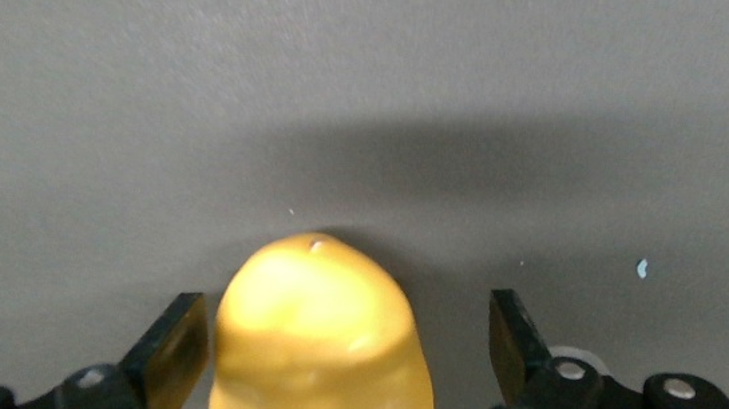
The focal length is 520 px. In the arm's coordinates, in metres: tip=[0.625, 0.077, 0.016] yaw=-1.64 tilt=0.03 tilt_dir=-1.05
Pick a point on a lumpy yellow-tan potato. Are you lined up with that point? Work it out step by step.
Lumpy yellow-tan potato: at (319, 348)
Going straight down, the gripper lands at: (350, 328)
Gap right in the image ≈ -0.007 m
Gap up in the image ≈ 0.006 m, after correcting for the viewing angle (in raw pixels, the point is below the landing spot)
Image right, in the arm's axes = (cos(yaw), sin(yaw)) = (cos(-1.64), sin(-1.64)) = (-0.069, -0.998)
Image up, in the arm's axes = (-sin(yaw), cos(yaw)) = (0.998, -0.069)
Move = gap right × image right + gap up × image up = -0.007 × (-0.069, -0.998) + 0.006 × (0.998, -0.069) = (0.006, 0.007) m
Goal = tip + move = (0.625, 0.077) + (0.006, 0.007) = (0.631, 0.084) m
Distance to move = √(0.006² + 0.007²) = 0.009 m
Lined up (within 0.02 m)? 0.009 < 0.02, so yes
